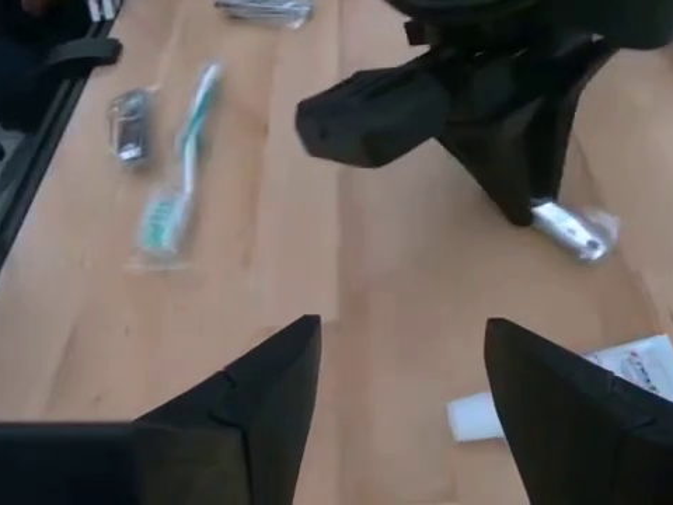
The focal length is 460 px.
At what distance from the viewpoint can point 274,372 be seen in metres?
0.076

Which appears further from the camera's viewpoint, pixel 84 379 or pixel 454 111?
pixel 84 379

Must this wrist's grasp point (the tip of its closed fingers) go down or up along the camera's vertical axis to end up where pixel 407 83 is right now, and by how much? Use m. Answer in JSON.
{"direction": "up", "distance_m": 0.075}

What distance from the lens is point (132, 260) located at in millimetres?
257

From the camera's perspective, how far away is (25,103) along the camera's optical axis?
37.0 cm

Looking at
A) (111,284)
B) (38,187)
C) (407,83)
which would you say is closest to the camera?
(407,83)

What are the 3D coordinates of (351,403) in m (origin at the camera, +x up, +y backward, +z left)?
(-0.064, -0.194, -0.007)

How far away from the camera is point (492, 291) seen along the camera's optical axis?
0.209m

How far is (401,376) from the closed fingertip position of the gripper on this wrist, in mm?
95

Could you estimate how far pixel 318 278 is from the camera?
0.230m

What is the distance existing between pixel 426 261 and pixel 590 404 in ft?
0.540

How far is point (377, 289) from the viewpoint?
22.1cm

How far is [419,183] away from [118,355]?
0.583ft

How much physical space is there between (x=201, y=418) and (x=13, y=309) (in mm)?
247

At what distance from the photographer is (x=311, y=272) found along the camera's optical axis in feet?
0.762

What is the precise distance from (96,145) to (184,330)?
16.6 cm

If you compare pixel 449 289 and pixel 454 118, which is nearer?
pixel 454 118

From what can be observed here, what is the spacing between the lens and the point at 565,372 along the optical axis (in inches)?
2.80

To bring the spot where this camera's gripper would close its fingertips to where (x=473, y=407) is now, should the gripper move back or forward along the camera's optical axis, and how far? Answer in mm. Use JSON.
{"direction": "forward", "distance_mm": 59}

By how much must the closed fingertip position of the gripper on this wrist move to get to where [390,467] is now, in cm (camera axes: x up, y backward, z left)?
(-6.6, -7.0, -0.3)

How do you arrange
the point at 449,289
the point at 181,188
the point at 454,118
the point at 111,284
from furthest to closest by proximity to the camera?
the point at 181,188
the point at 111,284
the point at 449,289
the point at 454,118

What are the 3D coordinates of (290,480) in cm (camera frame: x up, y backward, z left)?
(-4.1, -8.3, 0.8)

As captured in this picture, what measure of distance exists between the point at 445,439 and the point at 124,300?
17.4 centimetres

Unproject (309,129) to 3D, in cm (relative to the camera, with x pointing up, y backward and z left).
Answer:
(4.3, -16.0, 0.9)

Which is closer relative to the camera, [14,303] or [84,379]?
[84,379]

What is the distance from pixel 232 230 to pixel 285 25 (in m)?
0.194

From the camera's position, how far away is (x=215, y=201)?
0.888 feet
